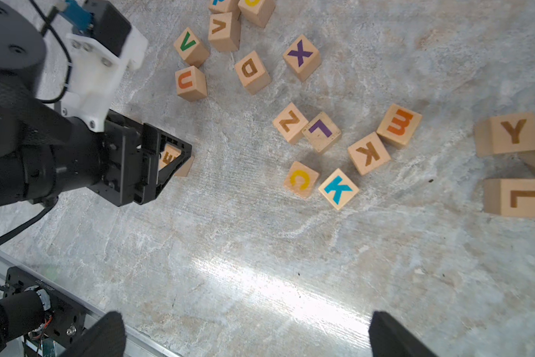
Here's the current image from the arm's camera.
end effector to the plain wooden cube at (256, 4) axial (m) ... 0.288
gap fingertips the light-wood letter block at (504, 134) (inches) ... 10.2
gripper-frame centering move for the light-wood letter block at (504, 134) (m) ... 0.212 right; 0.021 up
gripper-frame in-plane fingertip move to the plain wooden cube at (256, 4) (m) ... 0.003 right; 0.122 up
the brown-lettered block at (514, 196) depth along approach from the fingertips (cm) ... 12.5
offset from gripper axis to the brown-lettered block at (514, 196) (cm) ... 21.7 right; 2.1 down
